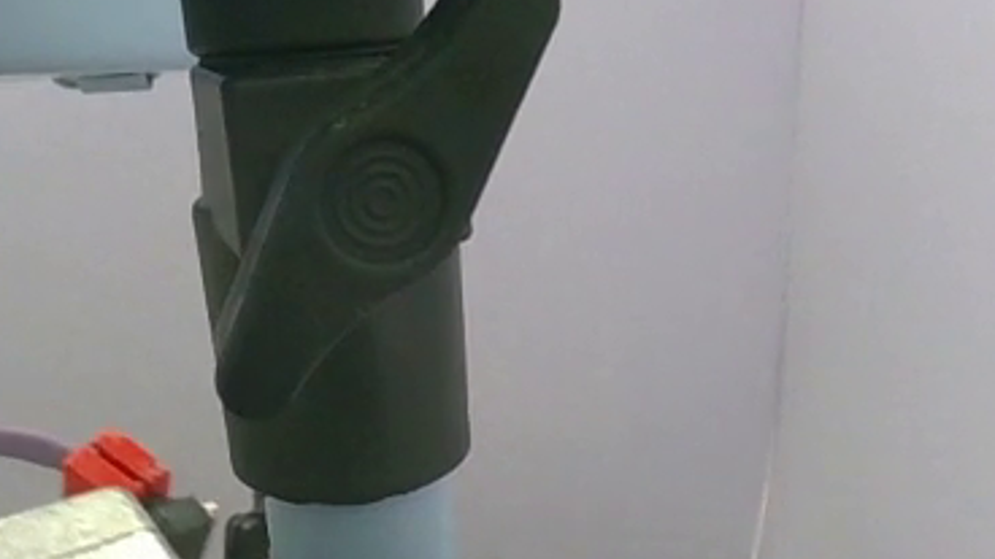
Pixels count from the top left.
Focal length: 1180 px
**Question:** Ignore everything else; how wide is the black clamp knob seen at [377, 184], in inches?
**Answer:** Approx. 0.6 inches

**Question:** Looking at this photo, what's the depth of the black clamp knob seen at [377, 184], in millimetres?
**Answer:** Approx. 96 millimetres

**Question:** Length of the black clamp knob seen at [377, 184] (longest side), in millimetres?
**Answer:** Approx. 42 millimetres

